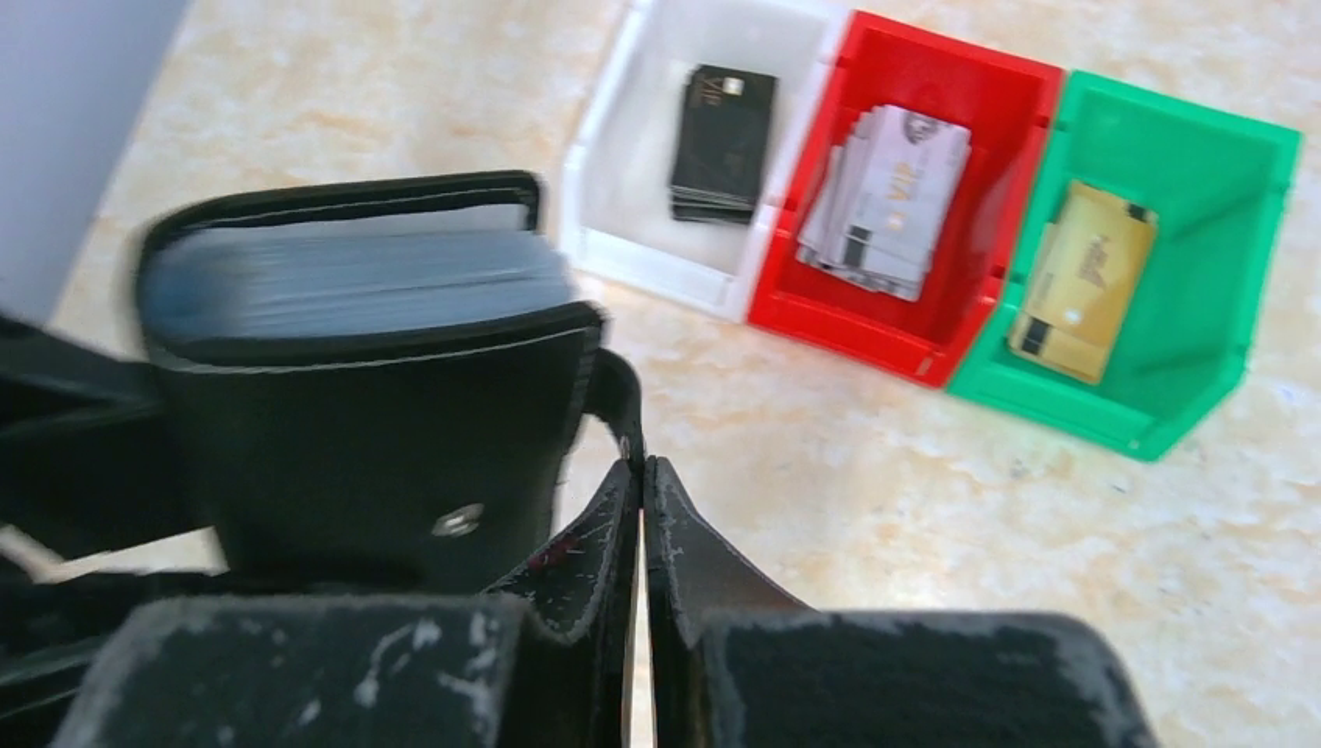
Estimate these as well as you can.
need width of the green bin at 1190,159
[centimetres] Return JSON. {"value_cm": 11.9}
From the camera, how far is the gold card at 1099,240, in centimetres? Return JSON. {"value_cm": 41.1}
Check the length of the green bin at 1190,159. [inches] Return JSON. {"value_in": 7.3}
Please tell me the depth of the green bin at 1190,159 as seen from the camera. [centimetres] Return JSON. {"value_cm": 37.3}
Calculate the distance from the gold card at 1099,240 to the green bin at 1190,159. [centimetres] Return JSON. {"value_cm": 6.0}
